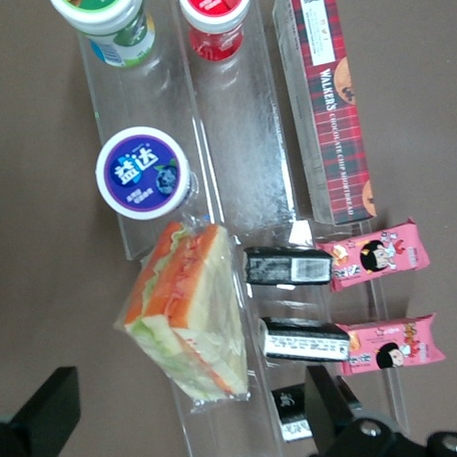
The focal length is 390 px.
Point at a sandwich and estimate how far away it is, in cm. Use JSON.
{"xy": [182, 309], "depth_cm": 21.1}
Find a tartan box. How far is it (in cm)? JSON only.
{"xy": [308, 20], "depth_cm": 34.2}
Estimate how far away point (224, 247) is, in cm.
29.1
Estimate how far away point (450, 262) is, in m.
0.48
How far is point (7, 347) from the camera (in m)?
0.47
